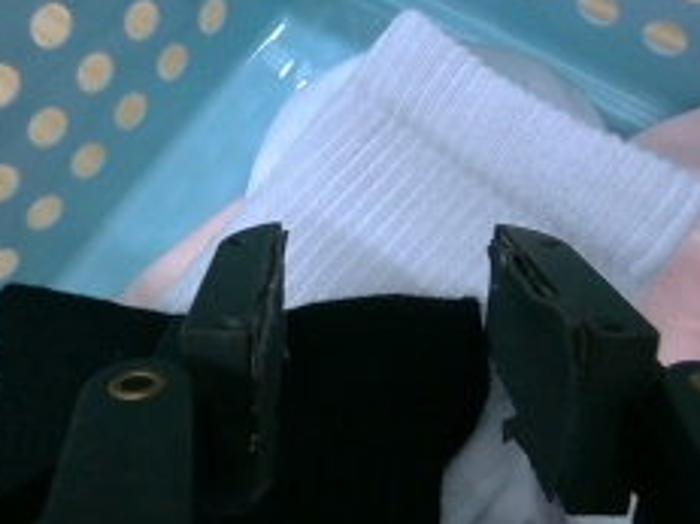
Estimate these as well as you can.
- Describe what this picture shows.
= Two dark gripper fingers reach over black, white and pink fabric items, including a ribbed white sock, in a blue basket with round holes.
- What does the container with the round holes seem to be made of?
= Blue plastic
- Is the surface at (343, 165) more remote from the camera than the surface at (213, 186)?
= No
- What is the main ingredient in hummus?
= Chickpeas
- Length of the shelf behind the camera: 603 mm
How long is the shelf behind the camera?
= The shelf behind the camera is 603 mm long.
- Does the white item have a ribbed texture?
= Yes, it has raised ribs running along it.
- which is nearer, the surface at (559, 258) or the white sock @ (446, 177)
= surface at (559, 258)
